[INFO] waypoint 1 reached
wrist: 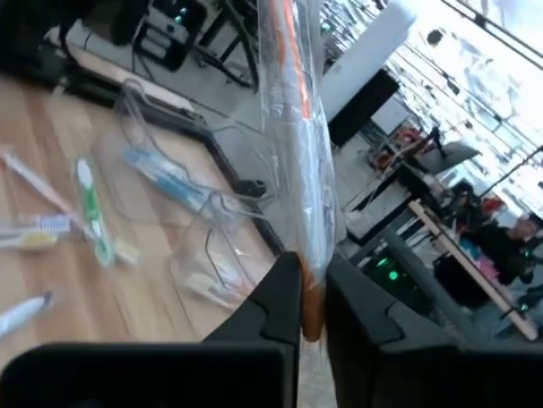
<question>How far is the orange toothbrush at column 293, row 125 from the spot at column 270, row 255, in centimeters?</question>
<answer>55.3 centimetres</answer>
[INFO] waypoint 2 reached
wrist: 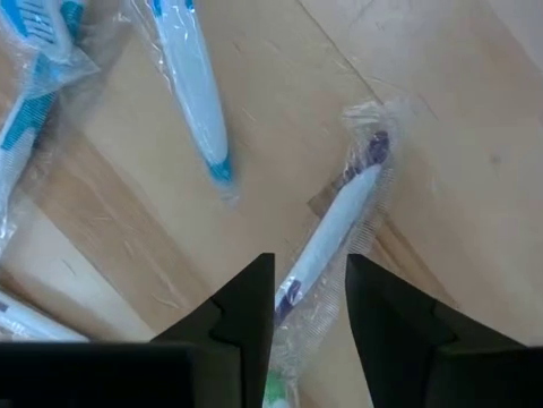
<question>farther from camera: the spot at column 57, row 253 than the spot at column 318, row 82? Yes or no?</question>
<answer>yes</answer>
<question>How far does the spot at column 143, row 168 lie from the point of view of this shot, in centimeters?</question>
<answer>14.5 centimetres</answer>
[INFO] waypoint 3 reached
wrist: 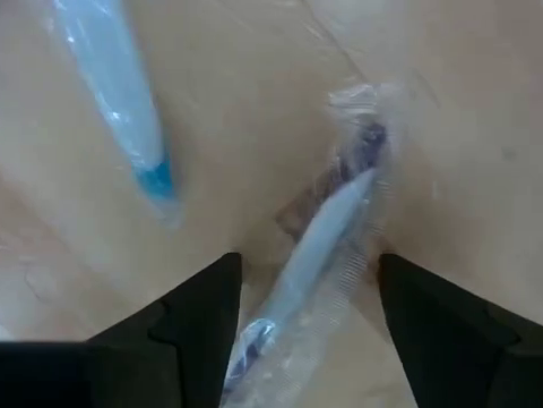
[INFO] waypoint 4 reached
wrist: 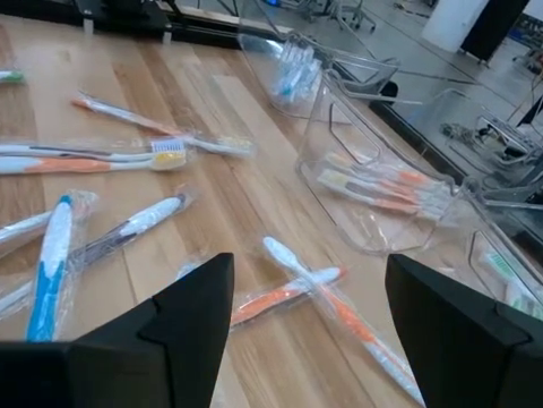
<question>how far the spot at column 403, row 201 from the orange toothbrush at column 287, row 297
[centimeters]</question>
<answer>20.9 centimetres</answer>
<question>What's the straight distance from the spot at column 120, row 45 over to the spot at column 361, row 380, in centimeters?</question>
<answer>49.4 centimetres</answer>
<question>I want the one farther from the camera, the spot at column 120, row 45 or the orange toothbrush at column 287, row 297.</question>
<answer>the spot at column 120, row 45</answer>
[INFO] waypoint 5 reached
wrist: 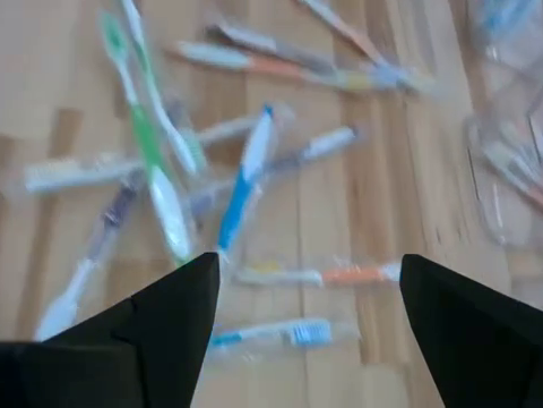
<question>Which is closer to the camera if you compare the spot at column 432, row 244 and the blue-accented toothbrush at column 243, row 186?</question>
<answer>the blue-accented toothbrush at column 243, row 186</answer>
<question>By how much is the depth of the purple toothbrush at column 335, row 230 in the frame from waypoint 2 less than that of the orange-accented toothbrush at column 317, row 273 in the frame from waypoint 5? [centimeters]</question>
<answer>13.9 centimetres</answer>
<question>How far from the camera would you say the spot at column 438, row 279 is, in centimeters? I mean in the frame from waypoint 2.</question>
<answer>13.6 centimetres</answer>
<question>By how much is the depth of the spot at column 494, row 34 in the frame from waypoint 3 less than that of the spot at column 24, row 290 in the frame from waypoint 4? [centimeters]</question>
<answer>12.7 centimetres</answer>
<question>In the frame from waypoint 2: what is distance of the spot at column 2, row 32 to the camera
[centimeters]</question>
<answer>14.1 centimetres</answer>
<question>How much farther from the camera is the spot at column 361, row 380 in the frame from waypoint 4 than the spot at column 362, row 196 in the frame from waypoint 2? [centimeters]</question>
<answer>11.5 centimetres</answer>
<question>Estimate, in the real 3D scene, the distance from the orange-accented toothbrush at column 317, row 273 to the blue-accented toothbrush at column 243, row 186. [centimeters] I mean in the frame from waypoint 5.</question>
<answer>8.6 centimetres</answer>
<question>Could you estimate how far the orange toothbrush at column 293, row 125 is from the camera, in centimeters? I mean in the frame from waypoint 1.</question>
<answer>10.5 centimetres</answer>
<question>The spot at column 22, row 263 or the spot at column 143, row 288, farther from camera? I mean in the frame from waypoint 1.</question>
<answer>the spot at column 143, row 288</answer>
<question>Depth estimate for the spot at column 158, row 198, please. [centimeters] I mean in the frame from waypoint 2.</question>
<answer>14.7 centimetres</answer>
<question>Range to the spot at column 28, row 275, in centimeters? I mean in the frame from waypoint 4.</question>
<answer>22.3 centimetres</answer>
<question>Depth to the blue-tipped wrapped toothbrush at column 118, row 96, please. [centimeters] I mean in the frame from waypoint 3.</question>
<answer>9.3 centimetres</answer>
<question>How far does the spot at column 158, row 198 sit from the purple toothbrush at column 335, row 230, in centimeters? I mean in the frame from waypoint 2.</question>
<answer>7.0 centimetres</answer>
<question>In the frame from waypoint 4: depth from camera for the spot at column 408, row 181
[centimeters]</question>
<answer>43.4 centimetres</answer>
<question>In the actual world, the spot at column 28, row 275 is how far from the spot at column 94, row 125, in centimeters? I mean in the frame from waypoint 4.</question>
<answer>17.9 centimetres</answer>
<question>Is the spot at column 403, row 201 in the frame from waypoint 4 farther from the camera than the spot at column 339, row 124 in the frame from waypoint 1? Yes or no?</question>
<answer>no</answer>
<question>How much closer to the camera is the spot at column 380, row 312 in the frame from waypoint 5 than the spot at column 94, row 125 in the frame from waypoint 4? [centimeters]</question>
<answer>6.9 centimetres</answer>
